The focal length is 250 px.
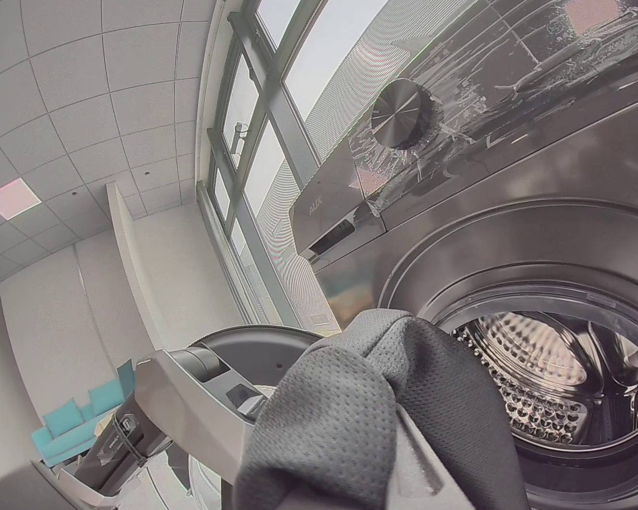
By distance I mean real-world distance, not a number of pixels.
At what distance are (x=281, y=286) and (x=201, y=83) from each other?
7.482ft

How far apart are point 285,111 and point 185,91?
62.30 inches

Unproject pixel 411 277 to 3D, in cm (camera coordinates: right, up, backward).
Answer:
(9.9, -2.4, -25.6)

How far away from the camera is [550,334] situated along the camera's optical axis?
348 mm

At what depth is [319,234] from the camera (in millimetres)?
355

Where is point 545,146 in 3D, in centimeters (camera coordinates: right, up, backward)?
(13.7, 7.2, -10.8)

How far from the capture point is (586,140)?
86 mm

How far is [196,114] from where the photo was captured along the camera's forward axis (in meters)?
2.580

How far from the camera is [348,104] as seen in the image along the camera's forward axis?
112.8 centimetres

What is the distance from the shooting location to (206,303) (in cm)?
379.6

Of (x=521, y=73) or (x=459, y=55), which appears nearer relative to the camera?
(x=521, y=73)

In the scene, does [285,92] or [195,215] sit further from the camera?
[195,215]

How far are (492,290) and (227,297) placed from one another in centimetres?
415.7

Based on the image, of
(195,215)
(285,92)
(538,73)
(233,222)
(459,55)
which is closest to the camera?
(538,73)

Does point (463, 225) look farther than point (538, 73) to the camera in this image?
Yes

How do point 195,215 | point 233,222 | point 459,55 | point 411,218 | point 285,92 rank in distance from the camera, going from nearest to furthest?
point 459,55
point 411,218
point 285,92
point 233,222
point 195,215

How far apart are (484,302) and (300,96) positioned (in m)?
1.642

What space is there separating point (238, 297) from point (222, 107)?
102.35 inches

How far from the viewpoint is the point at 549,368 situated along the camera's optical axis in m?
0.350

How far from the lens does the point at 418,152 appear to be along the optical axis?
0.185m

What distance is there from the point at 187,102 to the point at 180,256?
7.589 feet

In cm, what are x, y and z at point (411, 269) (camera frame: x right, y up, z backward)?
(9.7, -1.5, -25.2)

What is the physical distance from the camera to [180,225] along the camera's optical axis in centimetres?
394.0
